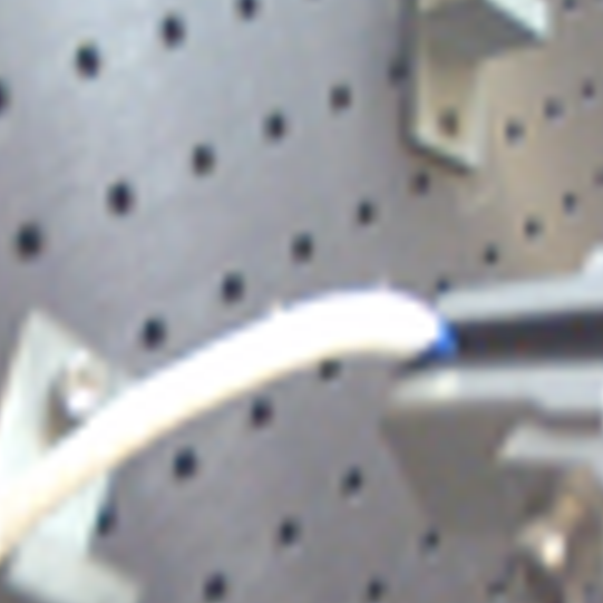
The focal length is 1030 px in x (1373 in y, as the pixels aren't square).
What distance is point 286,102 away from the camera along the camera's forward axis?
265 millimetres

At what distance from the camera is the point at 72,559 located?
0.186 m

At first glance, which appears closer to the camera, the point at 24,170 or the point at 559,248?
the point at 24,170

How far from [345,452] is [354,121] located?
0.068 m

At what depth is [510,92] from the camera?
0.331 meters

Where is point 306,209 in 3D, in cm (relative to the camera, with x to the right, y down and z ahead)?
(0.1, -1.8, 26.7)

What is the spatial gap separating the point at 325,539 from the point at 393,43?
0.108 metres

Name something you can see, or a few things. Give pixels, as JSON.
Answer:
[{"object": "white cable", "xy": [43, 510]}]

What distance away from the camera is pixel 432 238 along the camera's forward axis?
0.300m

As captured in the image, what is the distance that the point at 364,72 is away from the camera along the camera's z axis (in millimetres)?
284

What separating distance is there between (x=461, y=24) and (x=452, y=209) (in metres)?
0.042

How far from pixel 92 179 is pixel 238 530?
73mm

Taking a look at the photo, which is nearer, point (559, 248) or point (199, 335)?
point (199, 335)

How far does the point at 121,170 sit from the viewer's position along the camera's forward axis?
0.754 ft

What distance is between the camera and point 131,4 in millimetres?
233

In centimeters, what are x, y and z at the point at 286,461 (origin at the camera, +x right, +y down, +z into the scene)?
(-0.4, 3.1, 25.9)

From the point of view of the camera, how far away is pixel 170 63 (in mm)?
240

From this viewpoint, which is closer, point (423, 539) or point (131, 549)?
point (131, 549)
